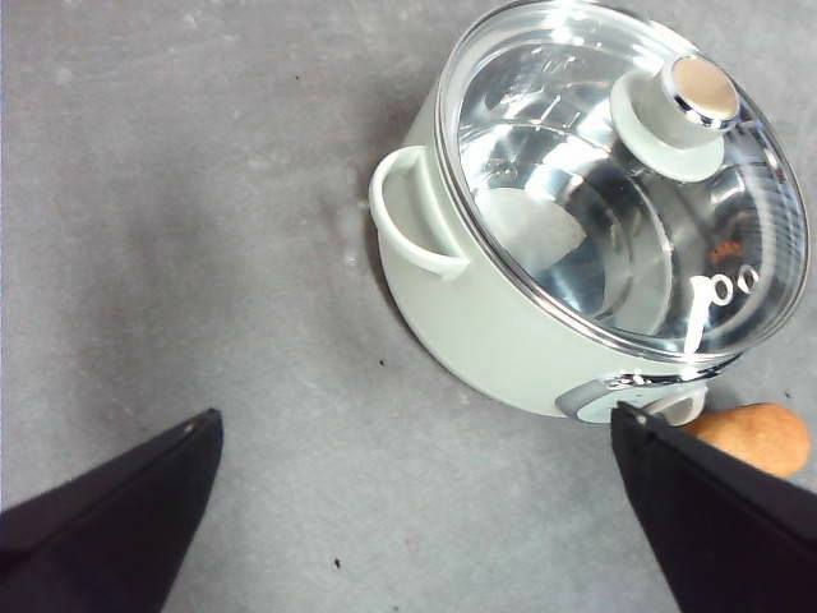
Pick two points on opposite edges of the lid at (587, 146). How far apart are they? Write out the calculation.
Real span ~ 23.1 cm
Edges: (471, 30), (772, 331)
Span in pixels = sqrt((772 - 471)**2 + (331 - 30)**2) = 426 px
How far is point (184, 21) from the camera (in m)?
0.448
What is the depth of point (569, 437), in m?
0.409
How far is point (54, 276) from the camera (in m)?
0.347
